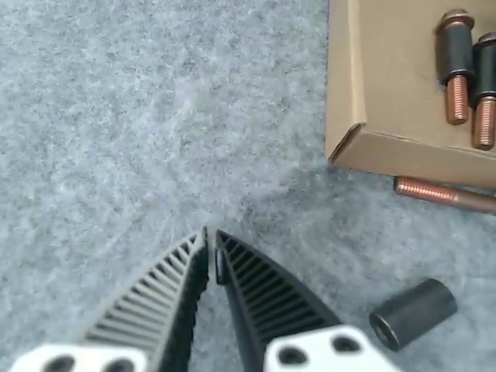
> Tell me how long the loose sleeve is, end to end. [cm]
3.6
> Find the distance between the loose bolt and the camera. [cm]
17.2
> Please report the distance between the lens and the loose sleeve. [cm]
14.4
